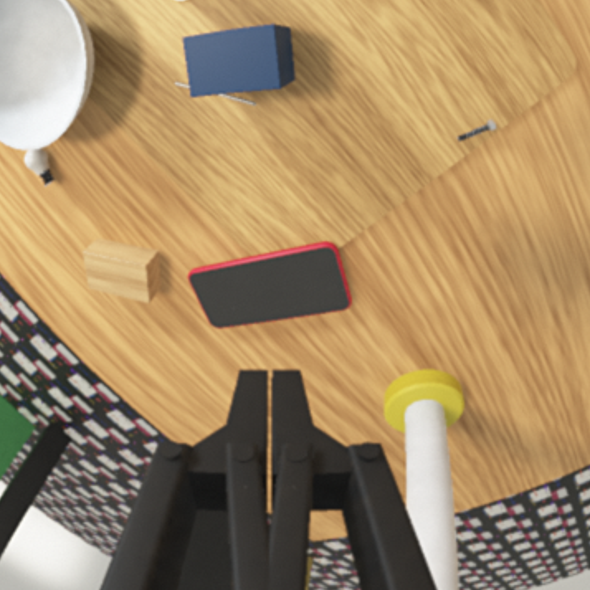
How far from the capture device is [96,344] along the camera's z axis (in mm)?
486

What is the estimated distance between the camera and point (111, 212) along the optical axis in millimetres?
370

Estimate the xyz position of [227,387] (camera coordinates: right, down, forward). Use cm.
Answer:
(-8.0, 11.2, 48.5)

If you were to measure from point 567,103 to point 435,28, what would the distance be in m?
0.122

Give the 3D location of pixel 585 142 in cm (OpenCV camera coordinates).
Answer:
(24.1, -11.7, 26.4)

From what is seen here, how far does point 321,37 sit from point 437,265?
0.212 meters

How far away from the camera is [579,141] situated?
0.265 m

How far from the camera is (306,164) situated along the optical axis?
12.39 inches

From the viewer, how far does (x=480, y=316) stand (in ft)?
1.228

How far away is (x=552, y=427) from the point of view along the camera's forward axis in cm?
45.4

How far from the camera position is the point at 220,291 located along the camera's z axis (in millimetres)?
389

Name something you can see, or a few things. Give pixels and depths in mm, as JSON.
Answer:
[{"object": "phone", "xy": [273, 286], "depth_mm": 377}, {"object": "block", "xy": [238, 60], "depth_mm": 219}, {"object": "bolt", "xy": [478, 131], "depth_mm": 272}]

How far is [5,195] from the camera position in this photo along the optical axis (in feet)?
1.239
